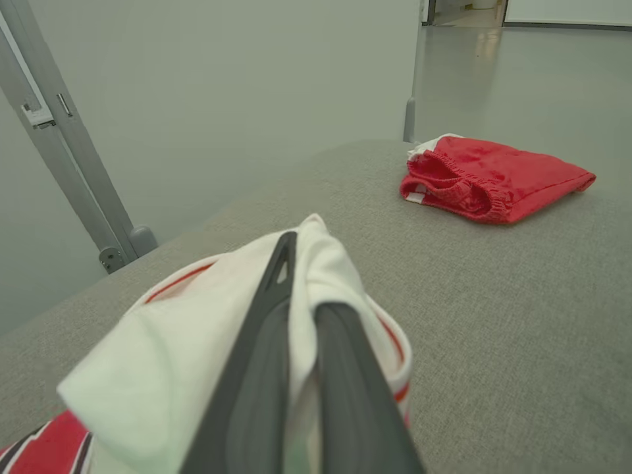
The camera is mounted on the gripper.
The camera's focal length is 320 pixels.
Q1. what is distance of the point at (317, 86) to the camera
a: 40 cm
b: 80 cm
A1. b

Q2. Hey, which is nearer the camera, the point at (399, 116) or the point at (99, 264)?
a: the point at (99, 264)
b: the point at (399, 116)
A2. a

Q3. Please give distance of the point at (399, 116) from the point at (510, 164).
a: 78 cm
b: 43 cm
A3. a

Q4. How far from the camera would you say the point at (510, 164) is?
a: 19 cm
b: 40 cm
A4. b

